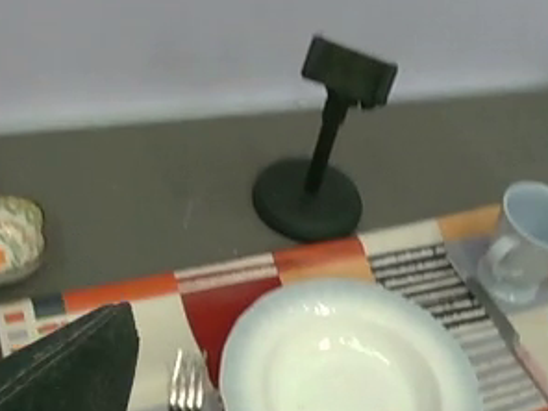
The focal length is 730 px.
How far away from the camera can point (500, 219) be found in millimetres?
651

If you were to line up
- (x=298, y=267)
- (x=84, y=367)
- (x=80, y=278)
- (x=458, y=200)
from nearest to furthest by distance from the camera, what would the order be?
1. (x=84, y=367)
2. (x=80, y=278)
3. (x=298, y=267)
4. (x=458, y=200)

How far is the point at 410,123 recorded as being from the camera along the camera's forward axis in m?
0.879

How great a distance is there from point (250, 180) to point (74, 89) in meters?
0.203

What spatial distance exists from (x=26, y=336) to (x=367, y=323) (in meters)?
0.273

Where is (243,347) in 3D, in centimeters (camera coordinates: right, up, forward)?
(-2.3, -11.0, 56.3)

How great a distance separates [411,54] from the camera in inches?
35.66

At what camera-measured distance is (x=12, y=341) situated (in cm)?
56.7

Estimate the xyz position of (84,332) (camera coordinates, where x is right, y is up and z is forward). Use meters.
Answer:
(-0.032, -0.022, 0.127)

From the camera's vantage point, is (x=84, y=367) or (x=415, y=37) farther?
(x=415, y=37)

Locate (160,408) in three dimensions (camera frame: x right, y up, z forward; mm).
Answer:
(-85, -154, 552)

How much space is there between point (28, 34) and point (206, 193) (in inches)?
8.76

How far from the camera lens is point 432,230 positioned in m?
0.735

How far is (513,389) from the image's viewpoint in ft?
2.040

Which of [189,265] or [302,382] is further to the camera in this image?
[189,265]

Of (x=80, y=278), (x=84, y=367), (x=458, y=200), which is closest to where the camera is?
(x=84, y=367)

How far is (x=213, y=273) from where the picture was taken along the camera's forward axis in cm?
64.6

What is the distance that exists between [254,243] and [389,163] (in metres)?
0.210

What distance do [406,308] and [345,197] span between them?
160 mm

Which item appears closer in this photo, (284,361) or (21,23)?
(284,361)

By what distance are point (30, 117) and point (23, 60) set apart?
63mm

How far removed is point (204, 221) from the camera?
27.57 inches

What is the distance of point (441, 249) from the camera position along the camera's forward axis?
2.363ft
